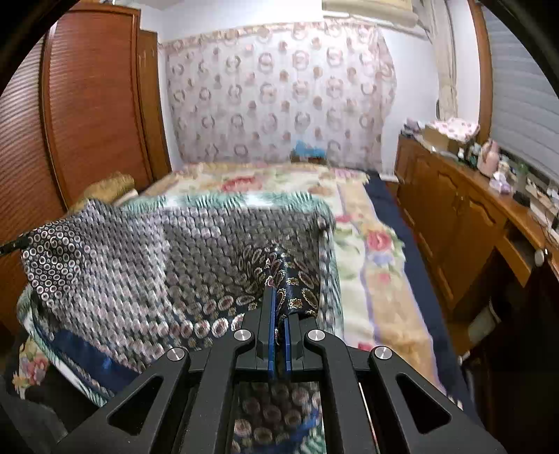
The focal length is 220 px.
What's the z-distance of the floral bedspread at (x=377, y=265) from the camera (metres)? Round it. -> 0.70 m
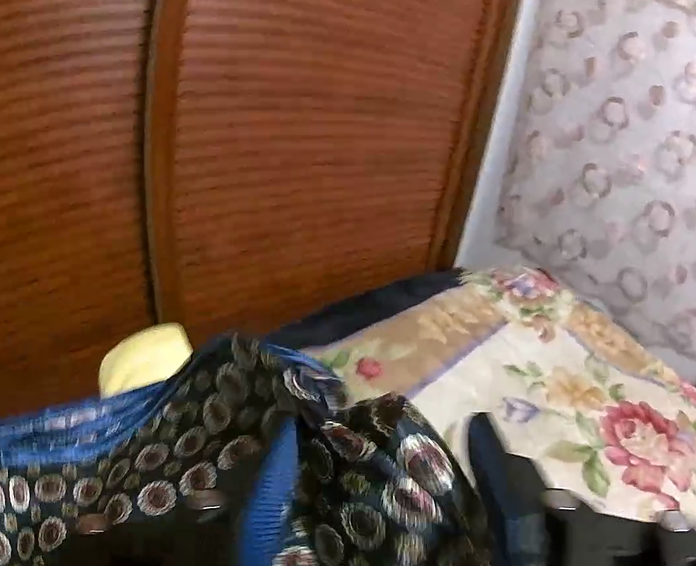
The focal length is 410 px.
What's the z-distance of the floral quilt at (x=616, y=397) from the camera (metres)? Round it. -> 0.68 m
